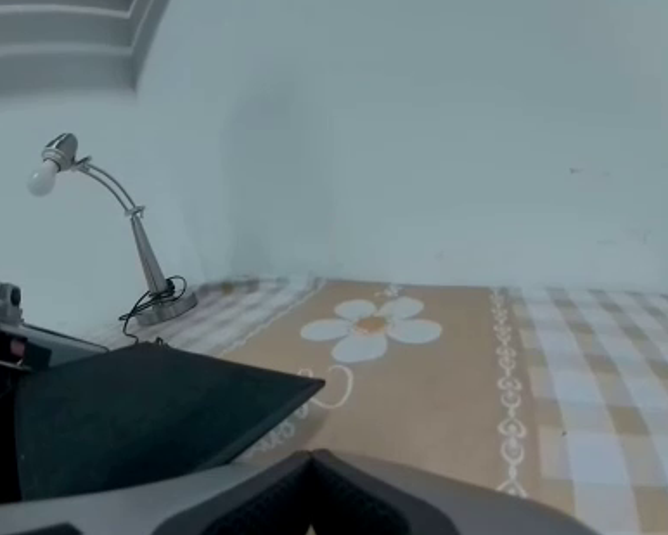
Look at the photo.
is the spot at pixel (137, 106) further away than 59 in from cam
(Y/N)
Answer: N.
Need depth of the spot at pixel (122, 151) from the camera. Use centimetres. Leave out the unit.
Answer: 65.5
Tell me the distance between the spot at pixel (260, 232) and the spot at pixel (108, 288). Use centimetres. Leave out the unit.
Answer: 48.6
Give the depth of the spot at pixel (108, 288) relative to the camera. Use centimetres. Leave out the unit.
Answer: 59.1
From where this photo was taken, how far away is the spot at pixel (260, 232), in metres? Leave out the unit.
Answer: 0.597
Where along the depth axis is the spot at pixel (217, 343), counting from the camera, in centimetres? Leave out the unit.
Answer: 33.8
